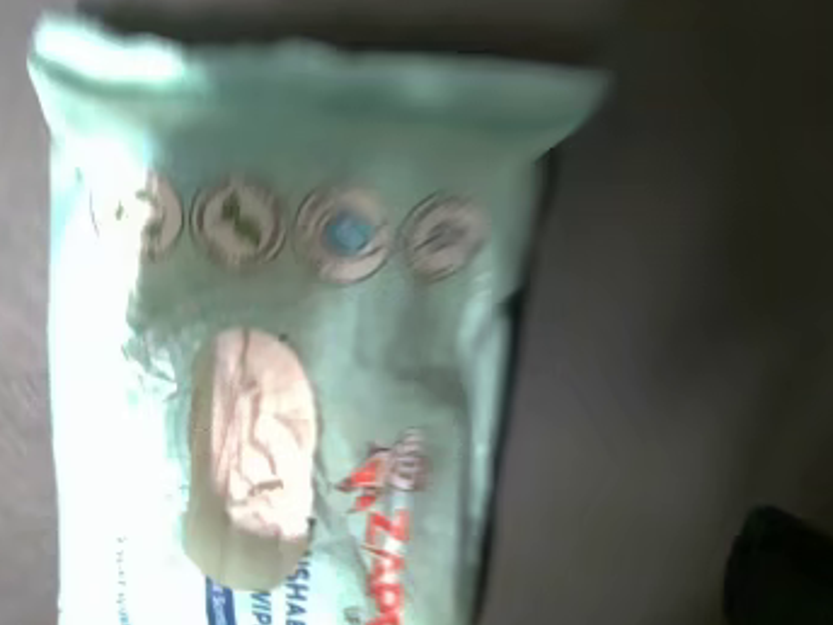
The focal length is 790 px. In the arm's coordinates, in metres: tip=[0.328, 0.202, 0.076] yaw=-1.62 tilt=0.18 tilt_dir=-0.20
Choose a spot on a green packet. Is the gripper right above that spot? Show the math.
Green packet: pixel (296, 180)
Spot straight below the gripper: (330, 378)
Offset right in the picture ≈ -0.006 m
Offset up in the picture ≈ 0.040 m
Picture right, in the arm's axes = (cos(yaw), sin(yaw)) = (cos(-1.62), sin(-1.62)) = (-0.049, -0.999)
Picture up, in the arm's axes = (-sin(yaw), cos(yaw)) = (0.999, -0.049)
Move = offset right × picture right + offset up × picture up = -0.006 × (-0.049, -0.999) + 0.040 × (0.999, -0.049) = (0.040, 0.004) m
Target = tip + move = (0.328, 0.202) + (0.040, 0.004) = (0.368, 0.206) m
Distance to move = √(0.040² + 0.004²) = 0.040 m
Lined up (within 0.02 m)? 0.040 ≥ 0.02, so no
